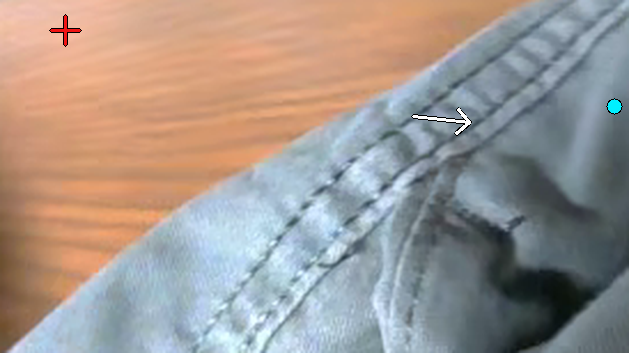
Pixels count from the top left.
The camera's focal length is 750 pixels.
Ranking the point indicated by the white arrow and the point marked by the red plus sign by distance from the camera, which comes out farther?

The point marked by the red plus sign

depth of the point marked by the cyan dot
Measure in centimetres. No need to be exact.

Roughly 16 cm

